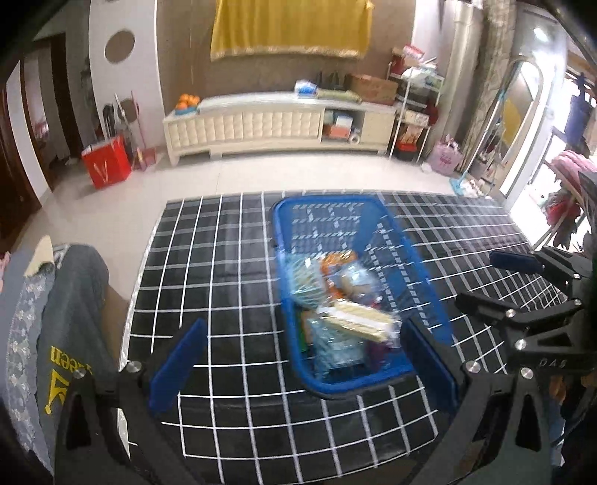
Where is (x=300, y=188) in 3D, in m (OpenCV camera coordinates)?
(-0.012, -0.373, 1.341)

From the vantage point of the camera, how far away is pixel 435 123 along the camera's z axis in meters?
1.506

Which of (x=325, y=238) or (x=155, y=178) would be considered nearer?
(x=325, y=238)

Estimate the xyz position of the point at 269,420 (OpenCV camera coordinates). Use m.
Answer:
(-0.043, 0.226, 0.241)

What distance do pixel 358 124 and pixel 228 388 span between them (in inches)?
72.52

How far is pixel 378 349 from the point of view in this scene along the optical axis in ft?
0.873

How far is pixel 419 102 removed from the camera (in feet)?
4.474

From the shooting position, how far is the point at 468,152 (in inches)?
62.17

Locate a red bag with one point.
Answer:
(105, 162)

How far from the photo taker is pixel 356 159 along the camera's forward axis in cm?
164.8

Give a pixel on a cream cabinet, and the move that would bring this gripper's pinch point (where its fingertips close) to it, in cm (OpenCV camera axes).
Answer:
[261, 127], offset (-29.1, -90.7, 130.4)

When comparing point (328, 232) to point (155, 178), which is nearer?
point (328, 232)

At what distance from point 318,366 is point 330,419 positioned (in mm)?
81

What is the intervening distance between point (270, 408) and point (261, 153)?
1677 mm

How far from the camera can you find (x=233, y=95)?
1454 millimetres

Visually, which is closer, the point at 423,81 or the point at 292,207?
the point at 292,207

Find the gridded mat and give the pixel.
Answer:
(224, 298)

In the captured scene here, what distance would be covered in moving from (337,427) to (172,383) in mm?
268

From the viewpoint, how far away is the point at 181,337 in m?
0.086

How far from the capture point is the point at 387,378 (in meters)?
0.175

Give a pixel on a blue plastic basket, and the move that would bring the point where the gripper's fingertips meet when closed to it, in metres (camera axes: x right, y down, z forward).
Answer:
(324,202), offset (0.034, -0.108, 0.211)
